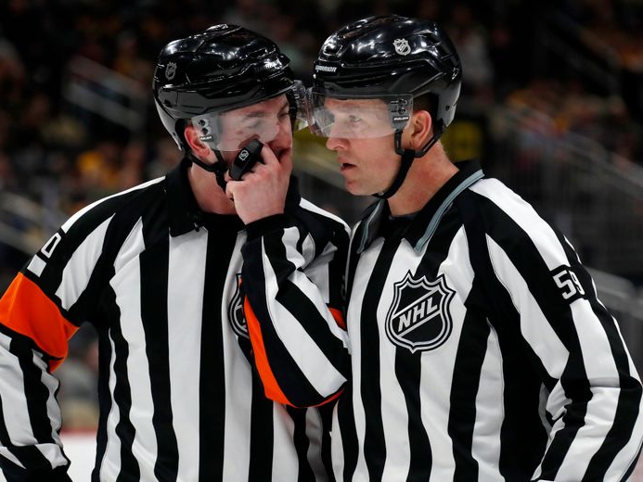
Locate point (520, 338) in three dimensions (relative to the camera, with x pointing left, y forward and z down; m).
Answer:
(-0.46, 4.74, 0.23)

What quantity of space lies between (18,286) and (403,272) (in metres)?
1.24

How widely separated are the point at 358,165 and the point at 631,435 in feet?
3.87

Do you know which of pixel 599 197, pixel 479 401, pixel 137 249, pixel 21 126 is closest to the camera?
pixel 479 401

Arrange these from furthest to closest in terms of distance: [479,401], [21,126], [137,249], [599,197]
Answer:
[21,126]
[599,197]
[137,249]
[479,401]

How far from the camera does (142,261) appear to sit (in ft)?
18.6

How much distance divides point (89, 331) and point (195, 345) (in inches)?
286

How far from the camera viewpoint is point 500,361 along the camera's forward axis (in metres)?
4.83

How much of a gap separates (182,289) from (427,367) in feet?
3.24

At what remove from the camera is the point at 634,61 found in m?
22.8

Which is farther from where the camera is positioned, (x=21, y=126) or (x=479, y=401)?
(x=21, y=126)

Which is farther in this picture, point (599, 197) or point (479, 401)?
point (599, 197)

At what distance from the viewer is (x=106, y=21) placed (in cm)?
2207

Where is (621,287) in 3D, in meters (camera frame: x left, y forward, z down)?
(-1.97, 13.38, 0.31)

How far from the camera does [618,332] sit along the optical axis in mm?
4560

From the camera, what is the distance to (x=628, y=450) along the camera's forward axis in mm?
4443

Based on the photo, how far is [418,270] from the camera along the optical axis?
16.4 feet

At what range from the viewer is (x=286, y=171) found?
5.45 meters

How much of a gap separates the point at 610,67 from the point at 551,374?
1923cm

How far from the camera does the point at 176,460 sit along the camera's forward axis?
218 inches

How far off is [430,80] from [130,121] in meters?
15.2

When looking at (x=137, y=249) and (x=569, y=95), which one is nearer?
(x=137, y=249)

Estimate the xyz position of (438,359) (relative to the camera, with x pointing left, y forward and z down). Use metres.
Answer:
(-0.28, 4.86, 0.28)
